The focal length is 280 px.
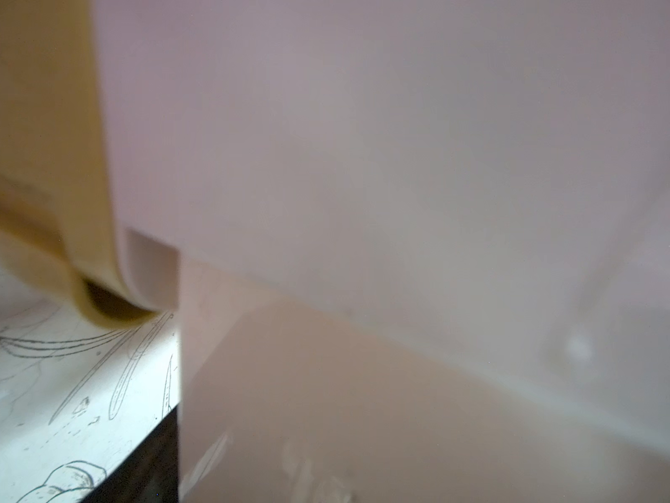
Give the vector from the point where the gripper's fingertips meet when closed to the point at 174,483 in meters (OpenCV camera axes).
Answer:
(-0.025, -0.003, -0.038)

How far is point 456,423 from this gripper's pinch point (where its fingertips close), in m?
0.048

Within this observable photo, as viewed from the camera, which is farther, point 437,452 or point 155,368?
point 155,368

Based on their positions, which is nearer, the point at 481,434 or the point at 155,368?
the point at 481,434

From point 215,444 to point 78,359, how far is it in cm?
8.4

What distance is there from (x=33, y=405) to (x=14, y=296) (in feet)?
0.146

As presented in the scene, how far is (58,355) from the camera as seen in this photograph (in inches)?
3.92

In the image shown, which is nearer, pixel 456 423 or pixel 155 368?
pixel 456 423

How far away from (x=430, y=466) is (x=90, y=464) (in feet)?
0.533

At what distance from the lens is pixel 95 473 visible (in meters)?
0.134

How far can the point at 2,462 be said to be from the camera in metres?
0.092

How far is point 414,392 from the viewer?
0.221 feet

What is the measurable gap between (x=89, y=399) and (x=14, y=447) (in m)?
0.026

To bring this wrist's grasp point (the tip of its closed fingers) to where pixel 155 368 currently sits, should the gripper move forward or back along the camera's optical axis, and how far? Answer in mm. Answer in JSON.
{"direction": "forward", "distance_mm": 58}

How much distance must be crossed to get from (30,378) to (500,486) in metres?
0.150

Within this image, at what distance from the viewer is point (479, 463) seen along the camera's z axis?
0.231 feet

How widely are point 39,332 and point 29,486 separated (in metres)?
0.065

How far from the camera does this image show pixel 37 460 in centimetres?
10.3

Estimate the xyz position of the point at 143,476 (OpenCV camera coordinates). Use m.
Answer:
(-0.041, 0.045, 0.057)

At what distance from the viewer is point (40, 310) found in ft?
0.291

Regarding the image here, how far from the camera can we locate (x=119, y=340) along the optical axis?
124 mm

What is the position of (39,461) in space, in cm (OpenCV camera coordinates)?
(-12.0, 8.0, 10.5)

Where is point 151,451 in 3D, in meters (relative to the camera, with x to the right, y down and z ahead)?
(-0.040, 0.041, 0.059)

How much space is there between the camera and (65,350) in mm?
102

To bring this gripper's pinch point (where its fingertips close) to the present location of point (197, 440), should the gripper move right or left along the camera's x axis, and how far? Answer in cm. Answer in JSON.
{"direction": "left", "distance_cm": 2.6}
